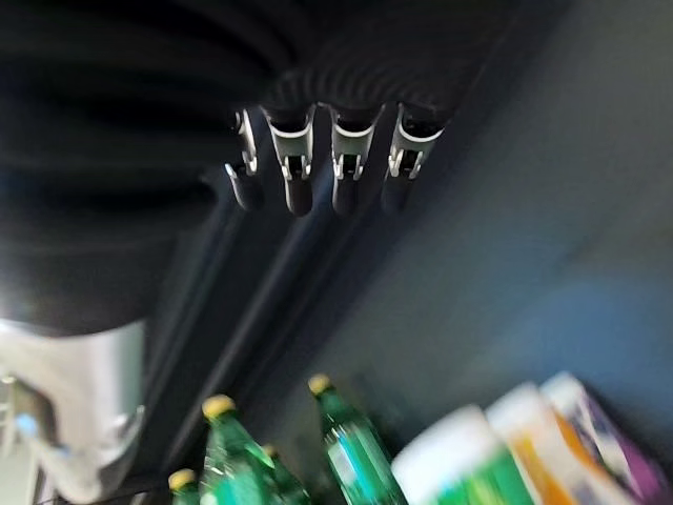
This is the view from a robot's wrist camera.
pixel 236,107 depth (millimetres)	63
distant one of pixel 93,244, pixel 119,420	pixel 119,420
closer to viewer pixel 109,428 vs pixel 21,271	pixel 21,271
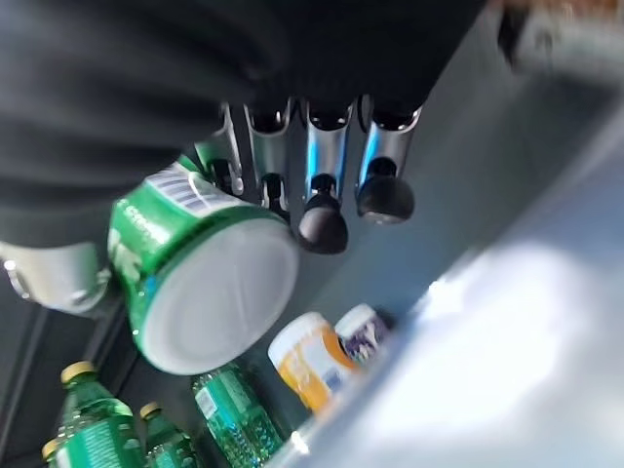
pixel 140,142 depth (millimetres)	60
